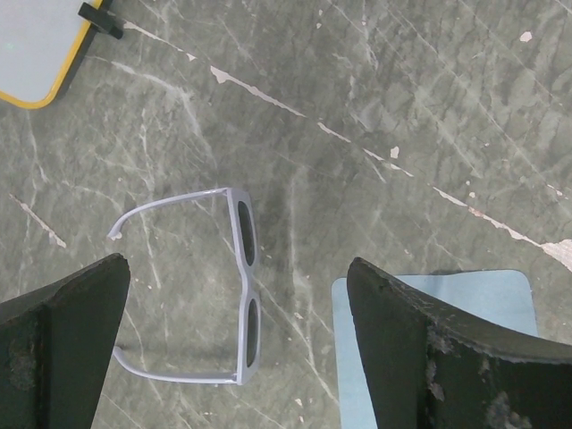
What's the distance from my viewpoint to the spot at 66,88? 0.386 m
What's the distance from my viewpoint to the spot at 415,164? 0.290 m
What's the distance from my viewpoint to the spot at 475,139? 0.281 m
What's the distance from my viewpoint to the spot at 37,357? 0.081 m
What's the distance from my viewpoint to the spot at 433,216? 0.285 m
